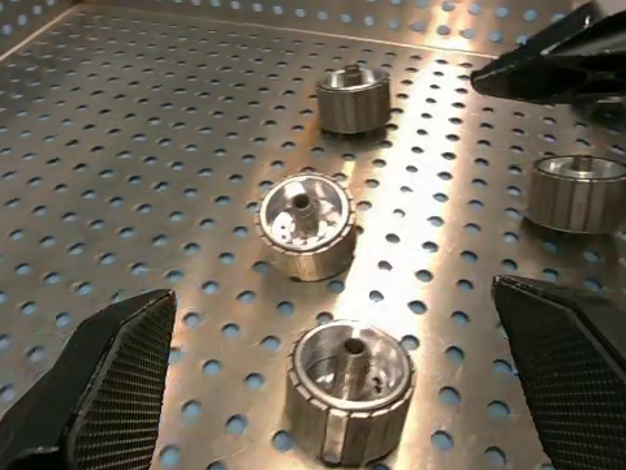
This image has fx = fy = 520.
Could you work out the distance between the surface at (558, 124) and the surface at (244, 422)?
Answer:
0.213 meters
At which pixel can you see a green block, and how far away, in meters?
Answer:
I can't answer that: there isn't a green block in the photo.
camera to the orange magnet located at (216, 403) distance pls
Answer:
There isn't an orange magnet in this view.
I'd like the distance from the camera to the surface at (500, 188).
Answer:
0.229 meters
